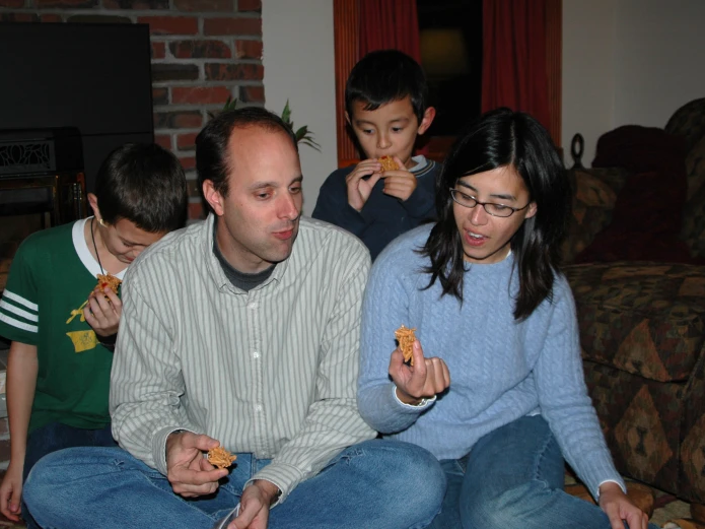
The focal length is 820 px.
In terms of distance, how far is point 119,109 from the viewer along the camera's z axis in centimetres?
293

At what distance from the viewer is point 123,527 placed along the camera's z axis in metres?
1.58

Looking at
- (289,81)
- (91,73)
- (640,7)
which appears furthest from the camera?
(640,7)

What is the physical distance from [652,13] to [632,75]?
1.15 feet

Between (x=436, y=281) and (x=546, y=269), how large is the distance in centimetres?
24

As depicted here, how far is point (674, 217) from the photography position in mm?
2993

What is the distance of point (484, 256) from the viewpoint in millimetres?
1748

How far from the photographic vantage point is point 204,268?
1.77 m

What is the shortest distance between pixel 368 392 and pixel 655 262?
5.17 ft

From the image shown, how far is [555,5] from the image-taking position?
447cm

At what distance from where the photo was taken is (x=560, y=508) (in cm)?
157

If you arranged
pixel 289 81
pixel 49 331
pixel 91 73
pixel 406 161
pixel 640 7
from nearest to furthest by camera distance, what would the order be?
pixel 49 331
pixel 406 161
pixel 91 73
pixel 289 81
pixel 640 7

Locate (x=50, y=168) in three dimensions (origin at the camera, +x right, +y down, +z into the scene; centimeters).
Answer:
(-104, -33, 282)

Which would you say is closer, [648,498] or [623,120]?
[648,498]

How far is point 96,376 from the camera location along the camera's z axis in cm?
206

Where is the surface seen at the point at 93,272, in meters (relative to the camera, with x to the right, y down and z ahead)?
(-0.65, 0.02, 2.06)

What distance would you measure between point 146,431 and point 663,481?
1.38 m

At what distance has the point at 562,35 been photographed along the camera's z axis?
15.0 ft

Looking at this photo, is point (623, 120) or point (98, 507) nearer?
point (98, 507)

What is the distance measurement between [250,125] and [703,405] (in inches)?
52.5

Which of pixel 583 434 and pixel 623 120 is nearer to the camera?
pixel 583 434

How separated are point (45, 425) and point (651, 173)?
7.42 feet

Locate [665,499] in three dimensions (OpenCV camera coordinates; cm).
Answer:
(88, 66, 231)
